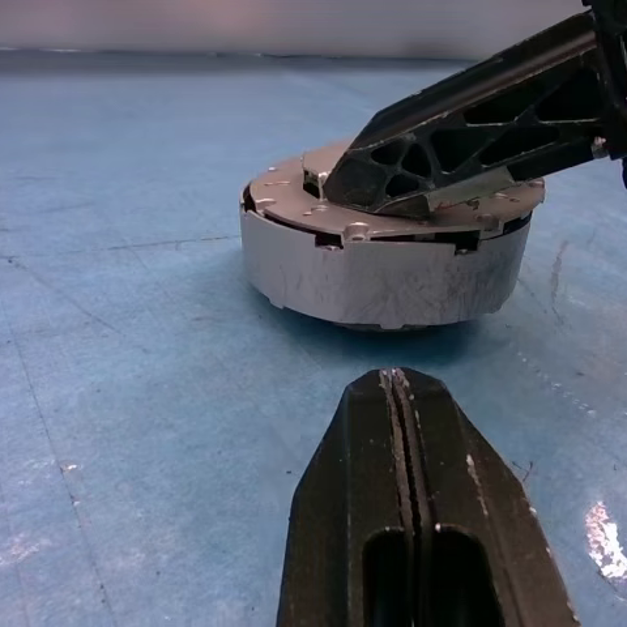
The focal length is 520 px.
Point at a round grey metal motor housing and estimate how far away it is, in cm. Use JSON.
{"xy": [337, 264], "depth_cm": 13.3}
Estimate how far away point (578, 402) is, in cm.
14.5
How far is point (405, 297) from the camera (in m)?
0.137
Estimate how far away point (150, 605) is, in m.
0.089
